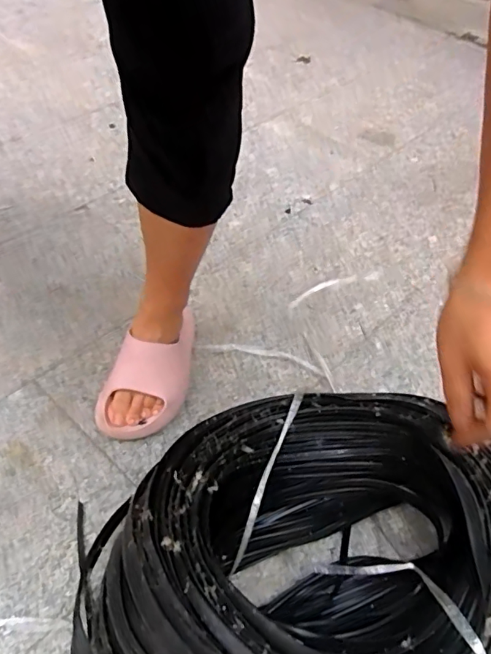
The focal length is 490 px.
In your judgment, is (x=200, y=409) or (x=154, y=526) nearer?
(x=154, y=526)

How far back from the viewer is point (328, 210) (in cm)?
102.5

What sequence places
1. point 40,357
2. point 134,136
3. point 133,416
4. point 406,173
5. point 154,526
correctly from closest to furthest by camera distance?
point 154,526 < point 134,136 < point 133,416 < point 40,357 < point 406,173

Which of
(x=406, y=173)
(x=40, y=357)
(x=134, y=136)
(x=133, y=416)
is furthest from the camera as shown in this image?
(x=406, y=173)

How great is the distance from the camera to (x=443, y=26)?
1772 millimetres

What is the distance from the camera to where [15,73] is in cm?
135.9

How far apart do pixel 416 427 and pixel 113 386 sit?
1.294 feet

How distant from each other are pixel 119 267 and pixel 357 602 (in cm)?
65.4

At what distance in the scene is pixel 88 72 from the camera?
135.0cm

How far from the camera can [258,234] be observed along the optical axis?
962 millimetres

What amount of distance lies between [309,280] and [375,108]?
0.72 meters

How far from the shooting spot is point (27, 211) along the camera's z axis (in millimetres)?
979

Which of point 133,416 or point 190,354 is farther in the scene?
point 190,354

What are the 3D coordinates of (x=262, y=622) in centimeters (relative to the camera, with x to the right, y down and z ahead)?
(1.3, 23.3, 36.4)

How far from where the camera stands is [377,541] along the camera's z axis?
0.58 metres

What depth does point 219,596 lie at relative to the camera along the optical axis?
388mm

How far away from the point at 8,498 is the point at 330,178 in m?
0.88

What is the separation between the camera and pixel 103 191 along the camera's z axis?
102.3 cm

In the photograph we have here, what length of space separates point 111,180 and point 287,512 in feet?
2.59

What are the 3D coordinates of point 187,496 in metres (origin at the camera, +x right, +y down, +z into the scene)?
(-0.055, 0.165, 0.461)

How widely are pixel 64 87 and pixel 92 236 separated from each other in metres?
0.60

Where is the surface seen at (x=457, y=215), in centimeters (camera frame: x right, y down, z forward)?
(44.6, -23.2, 102.8)

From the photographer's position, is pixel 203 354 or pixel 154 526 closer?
pixel 154 526
